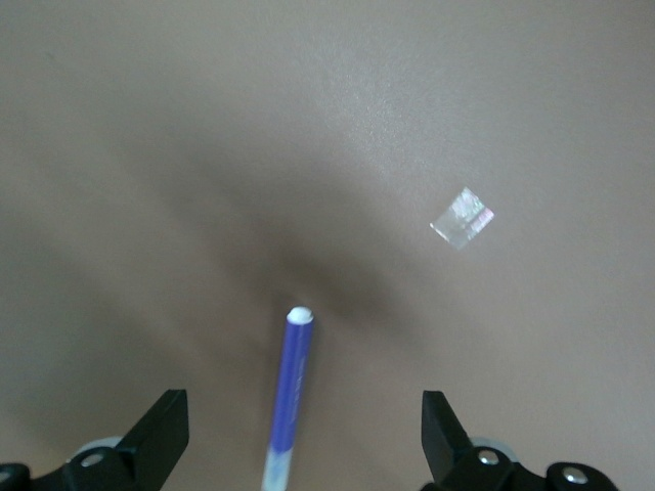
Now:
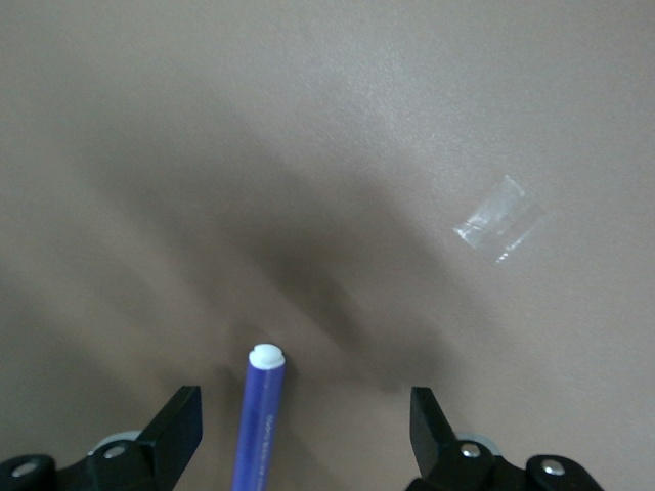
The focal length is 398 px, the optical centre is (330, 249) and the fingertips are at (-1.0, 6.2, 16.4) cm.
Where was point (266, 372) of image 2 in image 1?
[300, 327]
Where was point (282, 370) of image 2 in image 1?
[310, 327]
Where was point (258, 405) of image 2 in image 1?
[293, 357]
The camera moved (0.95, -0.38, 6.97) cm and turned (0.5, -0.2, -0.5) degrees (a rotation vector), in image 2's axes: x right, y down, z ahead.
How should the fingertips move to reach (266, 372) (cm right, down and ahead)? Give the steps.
Match in image 1: (300, 327)
Lens distortion: small
With the camera's turn undone = (300, 327) rotated by (-0.5, 0.2, 0.5) degrees = (301, 330)
Disparity in y = 330 − 372 = -42 px
Pixels from centre = 330 − 249 = 81 px
Depth = (focal length × move down − pixels from centre × move ahead) ÷ disparity = (398 × (-0.38) − 81 × 6.97) ÷ (-42) = (-151.24 − 564.57) ÷ (-42) = -715.81 ÷ (-42) = 17.0 cm
Right of the camera = (x − centre x) × depth ÷ focal length = (266 − 330) × 17.0 ÷ 398 = -2.7 cm
Down from the camera = (y − centre y) × depth ÷ focal length = (372 − 249) × 17.0 ÷ 398 = 5.3 cm
From the fingertips = (right, down, depth) − fingertips = (-2.7, 5.3, 17.0) − (-1.0, 6.2, 16.4) = (-1.7, -0.9, 0.6) cm
Between the fingers? maybe
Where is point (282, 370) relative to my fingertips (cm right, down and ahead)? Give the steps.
Match in image 1: (310, 327)
Lens distortion: small
With the camera's turn undone = (310, 327) rotated by (-0.5, 0.2, 0.5) degrees = (311, 330)
Disparity in y = 330 − 370 = -40 px
Pixels from centre = 330 − 249 = 81 px
Depth = (focal length × move down − pixels from centre × move ahead) ÷ disparity = (398 × (-0.38) − 81 × 6.97) ÷ (-40) = (-151.24 − 564.57) ÷ (-40) = -715.81 ÷ (-40) = 17.9 cm
Right of the camera = (x − centre x) × depth ÷ focal length = (282 − 330) × 17.9 ÷ 398 = -2.2 cm
Down from the camera = (y − centre y) × depth ÷ focal length = (370 − 249) × 17.9 ÷ 398 = 5.4 cm
From the fingertips = (right, down, depth) − fingertips = (-2.2, 5.4, 17.9) − (-1.0, 6.2, 16.4) = (-1.2, -0.8, 1.5) cm
Between the fingers? no
